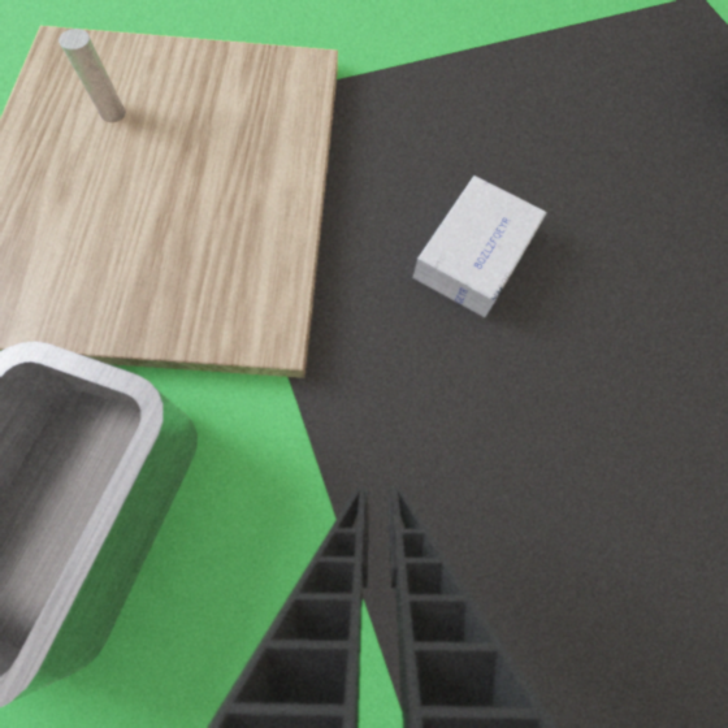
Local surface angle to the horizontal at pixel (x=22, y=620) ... 0°
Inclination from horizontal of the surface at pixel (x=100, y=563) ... 90°
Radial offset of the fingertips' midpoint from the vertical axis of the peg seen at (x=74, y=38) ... 228 mm
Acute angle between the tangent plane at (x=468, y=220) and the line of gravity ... 90°
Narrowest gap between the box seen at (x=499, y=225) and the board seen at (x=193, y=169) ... 45 mm
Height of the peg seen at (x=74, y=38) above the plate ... 38 mm
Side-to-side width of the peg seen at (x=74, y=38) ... 12 mm
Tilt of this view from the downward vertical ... 21°
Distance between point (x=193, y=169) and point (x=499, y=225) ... 147 mm
